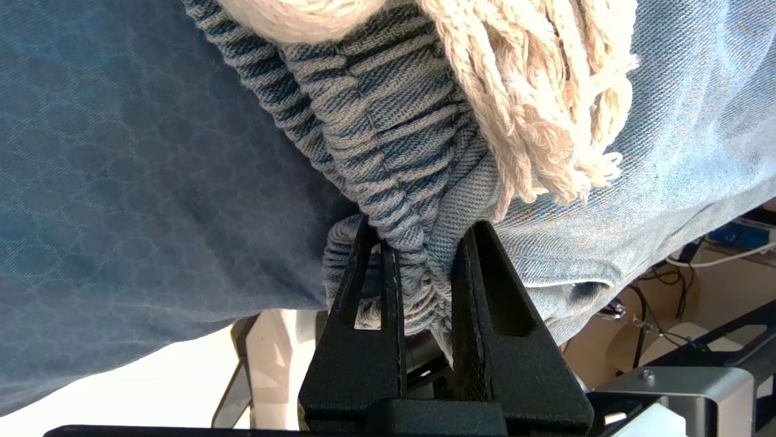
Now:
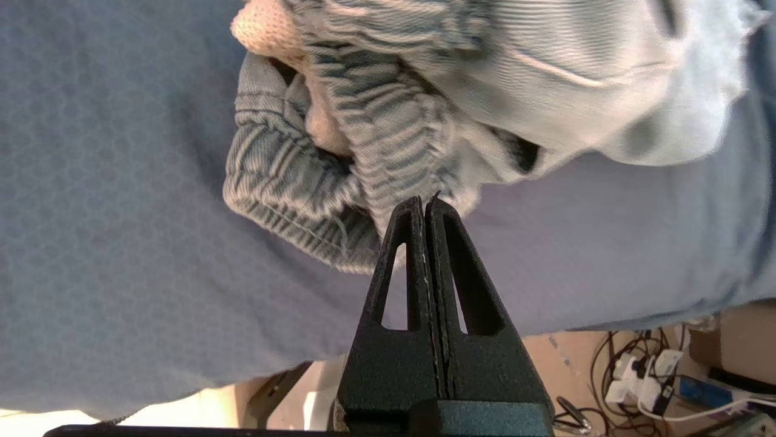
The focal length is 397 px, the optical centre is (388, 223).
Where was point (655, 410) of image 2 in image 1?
[681, 258]
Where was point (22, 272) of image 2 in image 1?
out of view
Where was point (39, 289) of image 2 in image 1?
out of view
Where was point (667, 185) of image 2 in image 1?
out of view
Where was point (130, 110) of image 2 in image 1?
out of view
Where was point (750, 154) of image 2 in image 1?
out of view
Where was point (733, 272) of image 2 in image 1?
out of view
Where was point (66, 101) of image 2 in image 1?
out of view
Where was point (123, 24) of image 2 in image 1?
out of view
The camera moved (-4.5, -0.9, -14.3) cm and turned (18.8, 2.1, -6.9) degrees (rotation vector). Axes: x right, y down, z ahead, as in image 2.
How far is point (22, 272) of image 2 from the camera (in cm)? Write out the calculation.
In image 1: out of view, so can't triangulate
Depth by eye ≈ 17.2 cm
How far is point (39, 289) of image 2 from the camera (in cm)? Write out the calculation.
In image 1: out of view, so can't triangulate
Depth by eye ≈ 17.5 cm
